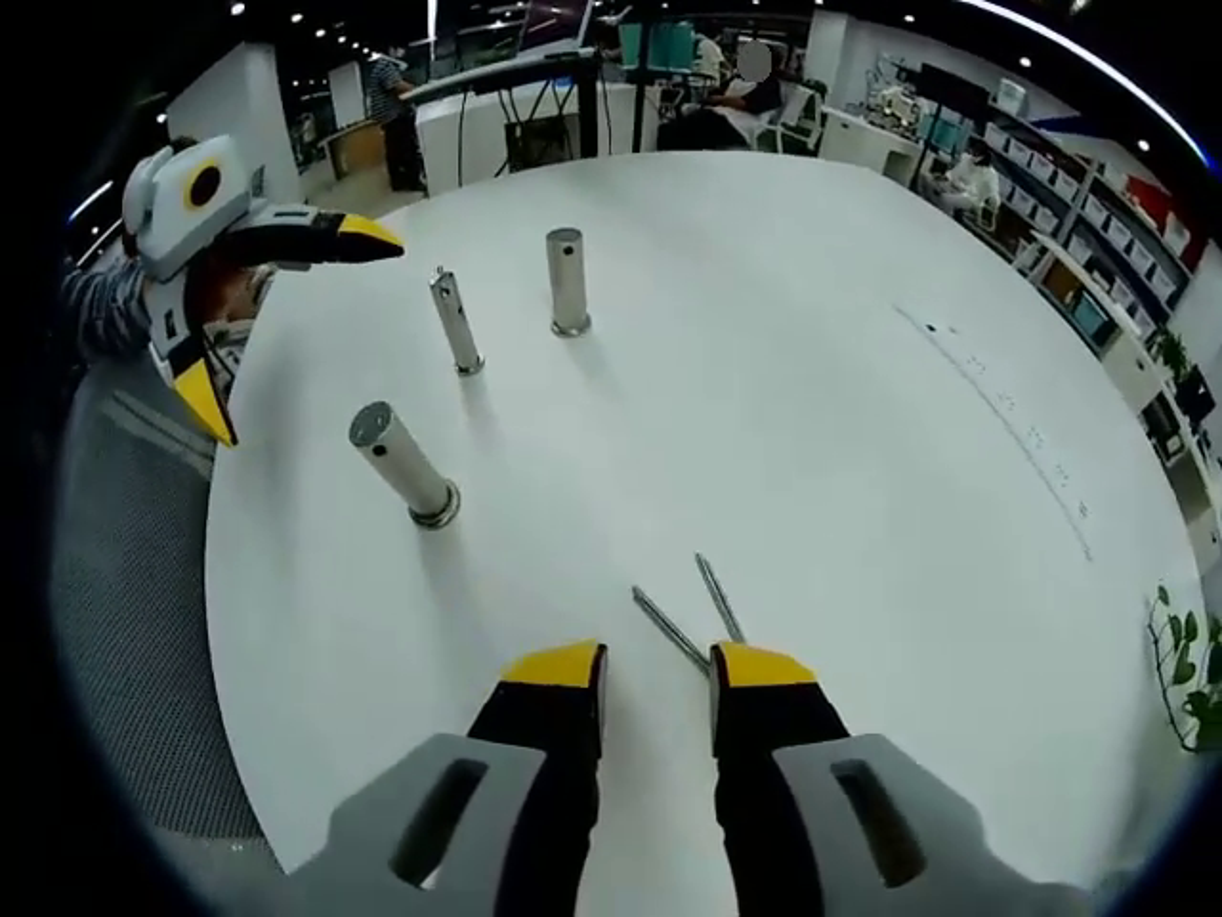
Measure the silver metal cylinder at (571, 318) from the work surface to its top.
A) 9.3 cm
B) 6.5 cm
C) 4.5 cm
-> B
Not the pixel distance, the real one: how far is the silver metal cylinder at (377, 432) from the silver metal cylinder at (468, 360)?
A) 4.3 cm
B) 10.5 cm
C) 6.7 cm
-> B
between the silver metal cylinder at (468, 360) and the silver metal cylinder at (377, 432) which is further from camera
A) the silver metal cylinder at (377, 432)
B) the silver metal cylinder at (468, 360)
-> B
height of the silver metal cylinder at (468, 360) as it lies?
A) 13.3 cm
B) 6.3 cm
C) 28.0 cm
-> B
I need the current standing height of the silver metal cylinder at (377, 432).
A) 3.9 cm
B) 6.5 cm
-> B
